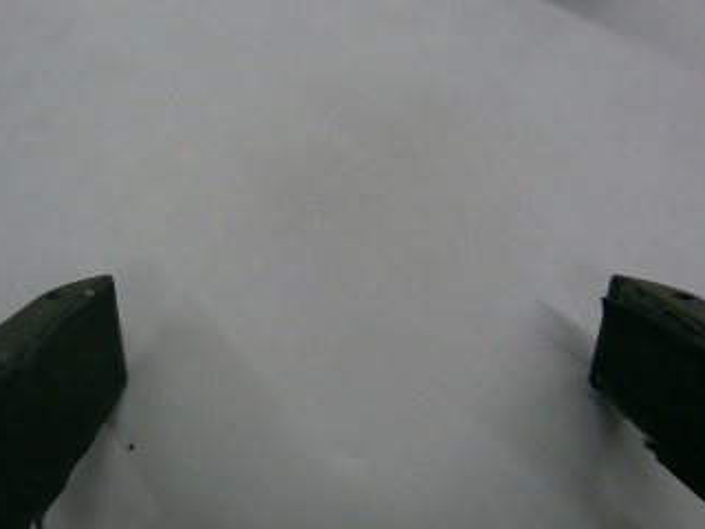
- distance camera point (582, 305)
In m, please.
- 0.108 meters
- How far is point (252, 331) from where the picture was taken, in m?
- 0.100 meters
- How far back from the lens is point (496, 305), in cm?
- 10.6 centimeters
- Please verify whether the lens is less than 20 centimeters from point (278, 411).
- yes
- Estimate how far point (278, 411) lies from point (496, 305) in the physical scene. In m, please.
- 0.051 meters
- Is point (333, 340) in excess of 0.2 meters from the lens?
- no
